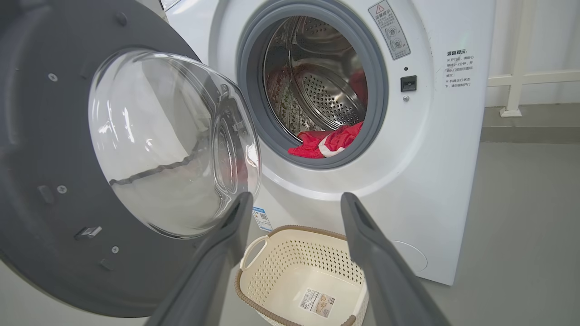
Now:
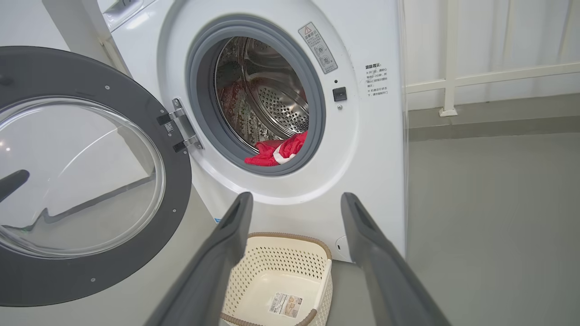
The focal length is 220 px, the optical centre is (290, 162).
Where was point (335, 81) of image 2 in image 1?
[405, 69]
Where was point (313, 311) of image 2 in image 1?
[352, 318]
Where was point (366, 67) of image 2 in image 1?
[448, 53]
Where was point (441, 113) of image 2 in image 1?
[502, 113]
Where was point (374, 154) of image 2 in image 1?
[441, 154]
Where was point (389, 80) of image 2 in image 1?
[475, 70]
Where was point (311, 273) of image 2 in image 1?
[345, 274]
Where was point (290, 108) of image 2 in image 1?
[335, 98]
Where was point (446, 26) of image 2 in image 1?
[518, 15]
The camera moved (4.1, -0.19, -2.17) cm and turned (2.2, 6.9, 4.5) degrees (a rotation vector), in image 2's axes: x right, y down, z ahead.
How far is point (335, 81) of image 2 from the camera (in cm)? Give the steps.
In image 1: (405, 69)
Lens distortion: small
With the camera's turn undone = (405, 69) rotated by (-2.2, -6.9, -4.5) degrees = (365, 76)
Parallax in x = 365 - 335 = 30 px
Pixels from centre = 365 - 290 = 75 px
Depth = (focal length * move right - pixels from centre * move ahead) / parallax = (220 * 4.1 - 75 * (-2.17)) / 30 = (902 - (-162.75)) / 30 = 1064.75 / 30 = 35.5 cm
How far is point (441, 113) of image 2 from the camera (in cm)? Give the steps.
In image 1: (502, 113)
Lens distortion: too large to triangulate
Depth ~ 86.0 cm
